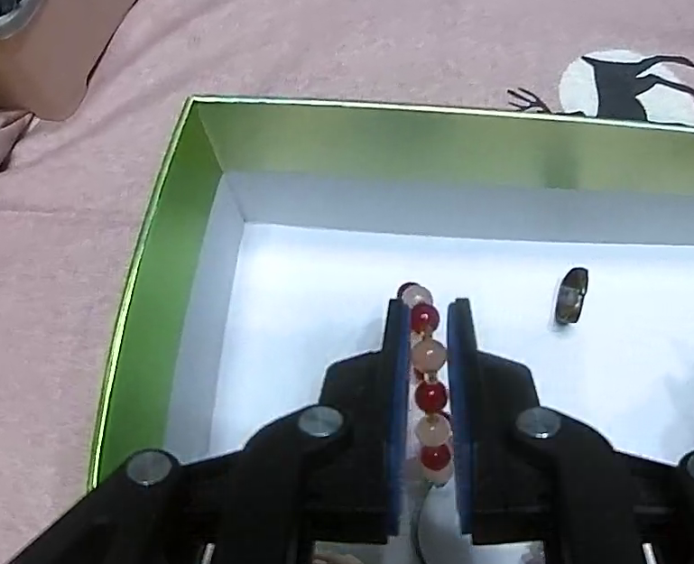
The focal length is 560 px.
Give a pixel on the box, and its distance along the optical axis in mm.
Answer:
(209, 180), 162 mm

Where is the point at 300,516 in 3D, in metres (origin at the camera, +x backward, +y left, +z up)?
(-0.071, 0.007, -0.032)

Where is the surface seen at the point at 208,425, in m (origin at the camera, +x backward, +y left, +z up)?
(-0.176, 0.046, -0.048)

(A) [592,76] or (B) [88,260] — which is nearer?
(B) [88,260]

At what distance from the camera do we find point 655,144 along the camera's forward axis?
0.446ft

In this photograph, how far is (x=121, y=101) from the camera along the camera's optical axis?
23.8cm

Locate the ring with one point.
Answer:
(573, 297)

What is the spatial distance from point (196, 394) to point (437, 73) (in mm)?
170

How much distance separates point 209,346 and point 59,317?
7.3cm

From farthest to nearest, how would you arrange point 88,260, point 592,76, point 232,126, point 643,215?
1. point 592,76
2. point 88,260
3. point 643,215
4. point 232,126

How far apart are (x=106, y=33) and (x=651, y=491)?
0.290 metres

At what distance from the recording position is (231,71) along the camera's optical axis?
24.1cm

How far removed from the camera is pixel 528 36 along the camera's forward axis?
0.793 feet

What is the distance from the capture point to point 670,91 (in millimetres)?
225

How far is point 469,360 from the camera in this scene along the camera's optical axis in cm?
9.8

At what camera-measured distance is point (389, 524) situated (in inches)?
2.94

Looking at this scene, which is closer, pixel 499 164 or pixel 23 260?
pixel 499 164

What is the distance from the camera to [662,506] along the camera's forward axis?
0.067m

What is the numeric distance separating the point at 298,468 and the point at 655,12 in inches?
11.83
